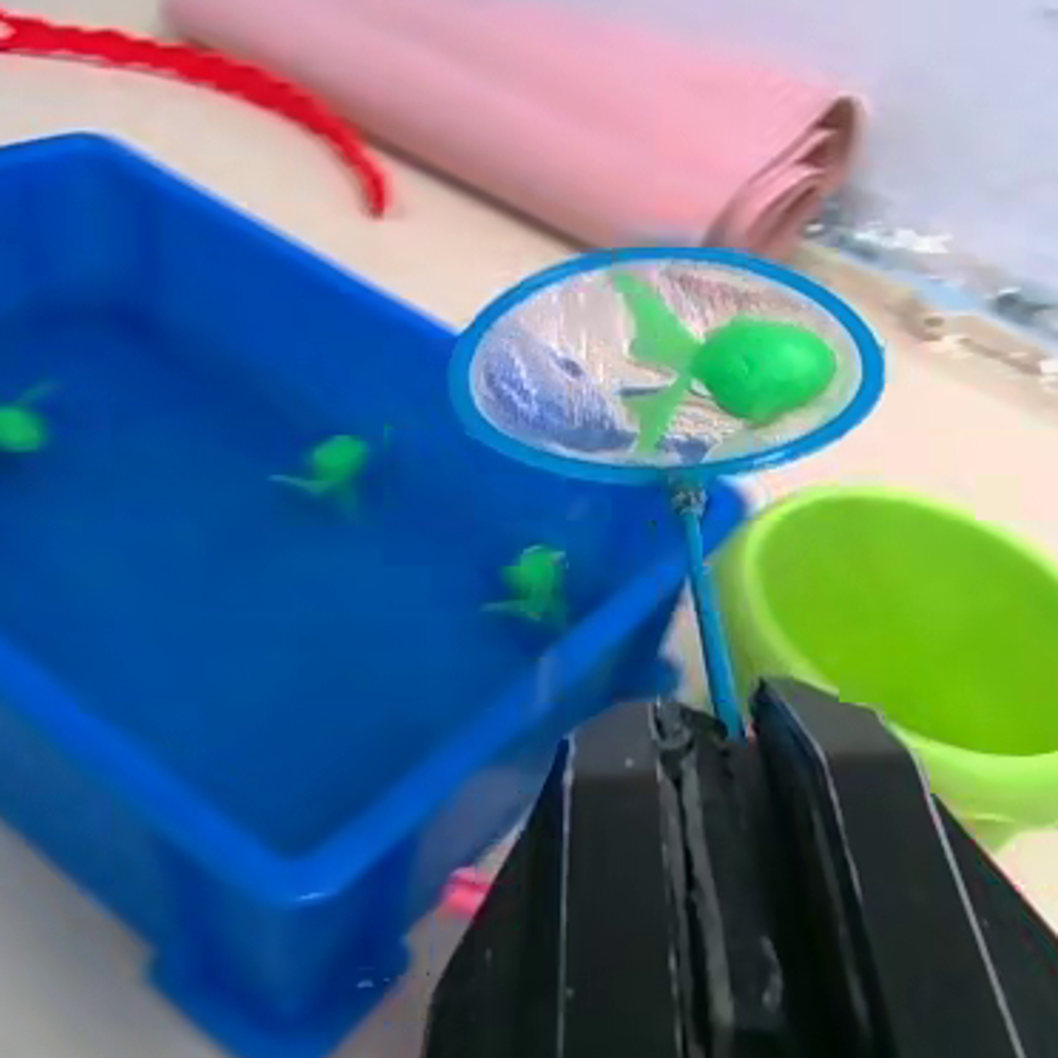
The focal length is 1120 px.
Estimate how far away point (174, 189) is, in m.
0.381
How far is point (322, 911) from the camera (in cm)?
22.3
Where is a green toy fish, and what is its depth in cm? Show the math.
Location: (760, 371)
Endpoints: (643, 362), (827, 344)
Size in pixels = √((827 − 643)² + (362 − 344)²) = 185 px
Physical size ≈ 3.3 cm
Distance = focal length × physical size / size in pixels = 1120 × 3.3 / 185 = 20.0 cm
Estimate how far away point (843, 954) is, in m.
0.061
